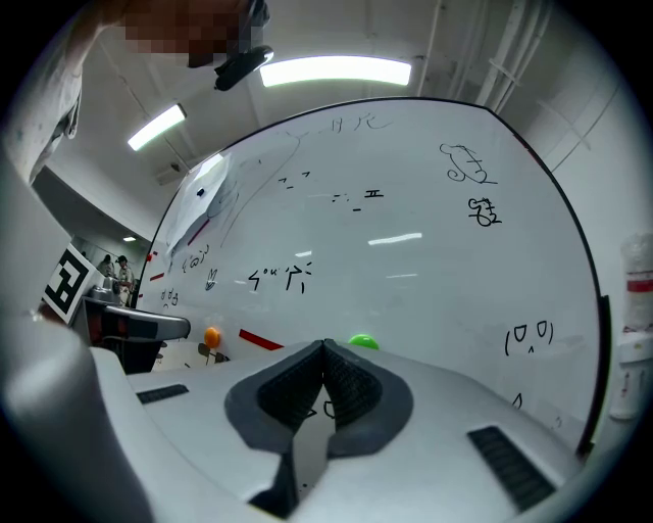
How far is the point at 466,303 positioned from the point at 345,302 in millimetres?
124

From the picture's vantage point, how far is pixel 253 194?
10.42 inches

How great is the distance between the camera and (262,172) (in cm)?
28.6

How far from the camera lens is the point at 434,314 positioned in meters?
0.125

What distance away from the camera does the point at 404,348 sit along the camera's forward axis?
0.122 meters

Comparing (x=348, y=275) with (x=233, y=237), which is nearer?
(x=348, y=275)

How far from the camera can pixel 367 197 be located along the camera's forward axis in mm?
190

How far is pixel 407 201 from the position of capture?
0.565 feet

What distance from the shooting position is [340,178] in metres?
0.216

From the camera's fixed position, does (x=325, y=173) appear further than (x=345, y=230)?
Yes

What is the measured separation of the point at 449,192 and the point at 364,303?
182 millimetres

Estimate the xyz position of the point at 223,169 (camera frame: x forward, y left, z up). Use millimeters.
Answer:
(364, 301, 276)

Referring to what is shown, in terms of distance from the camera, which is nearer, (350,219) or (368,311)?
(368,311)

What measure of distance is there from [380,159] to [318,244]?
171 mm

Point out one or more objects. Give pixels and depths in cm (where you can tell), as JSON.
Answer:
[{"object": "green magnet", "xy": [364, 342]}, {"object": "orange magnet", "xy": [212, 335], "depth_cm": 17.5}]

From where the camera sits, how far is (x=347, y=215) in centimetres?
18.9

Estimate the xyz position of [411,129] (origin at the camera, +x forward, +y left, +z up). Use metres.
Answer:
(0.222, -0.168, 0.261)

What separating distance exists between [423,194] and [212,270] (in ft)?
1.111
